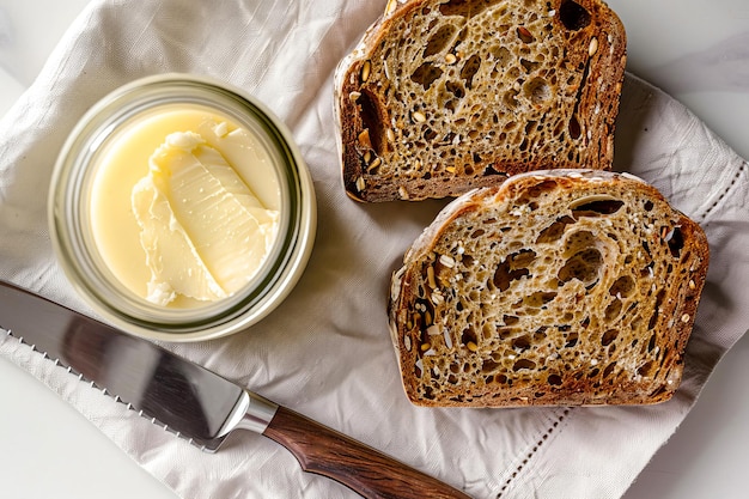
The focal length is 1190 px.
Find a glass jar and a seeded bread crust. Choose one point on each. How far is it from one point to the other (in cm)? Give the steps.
Glass jar: at (85, 237), depth: about 39.1 cm
Seeded bread crust: at (549, 294), depth: about 41.6 cm
Gap across the image: about 15.8 cm
Depth gap = 41.6 - 39.1 = 2.5 cm
Distance = sqrt(gap across the image^2 + depth gap^2) = sqrt(15.8^2 + 2.5^2) = 16.0 cm
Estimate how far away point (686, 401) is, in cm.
43.3
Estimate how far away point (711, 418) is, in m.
0.446
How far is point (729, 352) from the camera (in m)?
0.445
